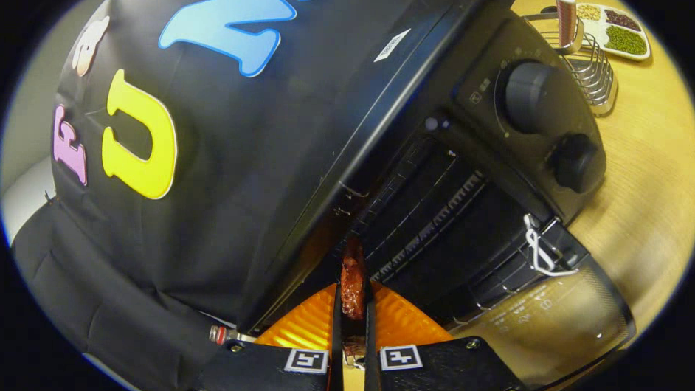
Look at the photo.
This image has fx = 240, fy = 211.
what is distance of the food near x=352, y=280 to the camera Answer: Around 0.11 m.
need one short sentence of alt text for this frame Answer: A gripper holds a reddish-brown item in front of a small black oven with its door open.
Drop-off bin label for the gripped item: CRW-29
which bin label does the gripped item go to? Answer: CRW-29
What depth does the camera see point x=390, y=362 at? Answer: Estimated at 0.06 m.
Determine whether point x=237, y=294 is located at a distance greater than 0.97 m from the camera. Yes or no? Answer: no
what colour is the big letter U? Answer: yellow
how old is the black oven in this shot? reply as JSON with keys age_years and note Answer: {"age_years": null, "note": "can't tell the oven's age from a photo"}
